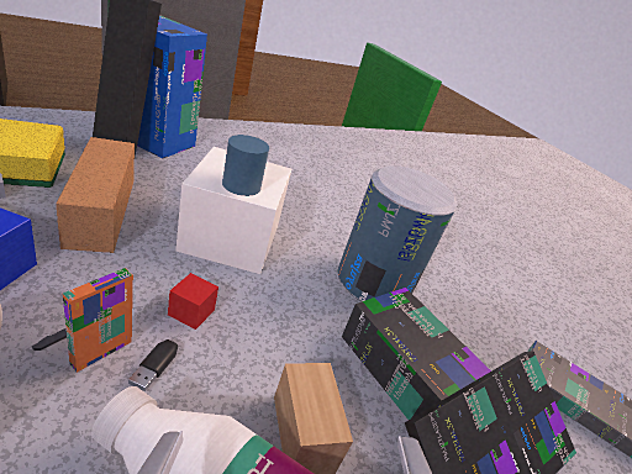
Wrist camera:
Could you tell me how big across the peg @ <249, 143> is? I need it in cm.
3.3 centimetres
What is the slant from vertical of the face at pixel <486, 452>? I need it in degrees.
56°
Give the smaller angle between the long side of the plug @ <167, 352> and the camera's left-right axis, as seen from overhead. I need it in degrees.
72°
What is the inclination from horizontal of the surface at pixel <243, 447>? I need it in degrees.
19°
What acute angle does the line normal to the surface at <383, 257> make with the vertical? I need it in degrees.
90°
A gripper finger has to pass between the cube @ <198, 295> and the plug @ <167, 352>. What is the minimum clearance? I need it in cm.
2.3 centimetres
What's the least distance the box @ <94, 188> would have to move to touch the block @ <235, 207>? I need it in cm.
4.9 centimetres
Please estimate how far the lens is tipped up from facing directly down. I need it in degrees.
57°
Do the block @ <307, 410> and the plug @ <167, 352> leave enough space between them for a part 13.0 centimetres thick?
no
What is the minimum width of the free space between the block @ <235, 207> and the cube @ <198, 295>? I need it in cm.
4.9 centimetres
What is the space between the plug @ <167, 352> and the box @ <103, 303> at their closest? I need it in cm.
1.7 centimetres
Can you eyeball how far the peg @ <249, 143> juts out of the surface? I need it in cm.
3.9 centimetres
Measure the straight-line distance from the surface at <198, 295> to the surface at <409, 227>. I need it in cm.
16.7 centimetres
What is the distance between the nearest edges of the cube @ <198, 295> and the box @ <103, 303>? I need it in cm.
3.4 centimetres
